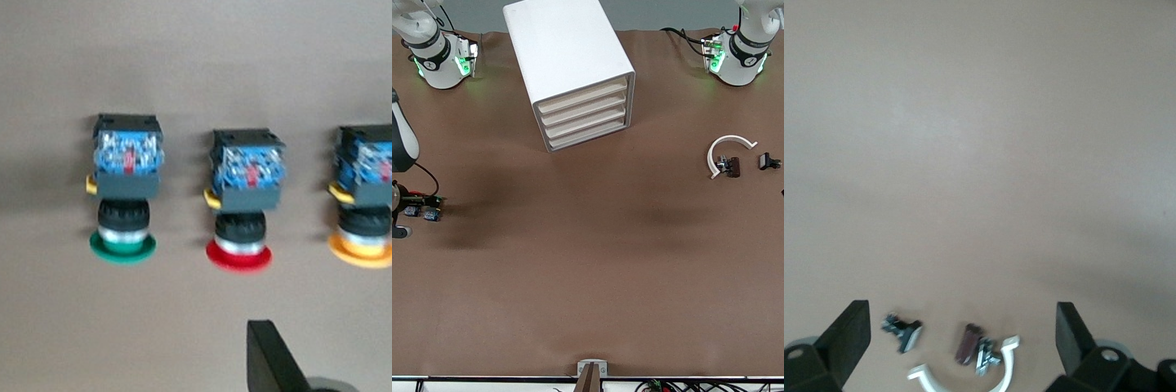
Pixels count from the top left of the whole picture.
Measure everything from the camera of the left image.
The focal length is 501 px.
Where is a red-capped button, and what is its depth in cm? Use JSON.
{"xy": [245, 197], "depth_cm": 26.7}
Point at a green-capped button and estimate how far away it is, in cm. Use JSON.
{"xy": [126, 187], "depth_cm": 26.0}
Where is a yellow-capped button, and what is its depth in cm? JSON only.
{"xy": [374, 192], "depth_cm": 27.0}
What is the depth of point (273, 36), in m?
0.260
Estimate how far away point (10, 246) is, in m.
0.301
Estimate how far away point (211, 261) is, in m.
0.288
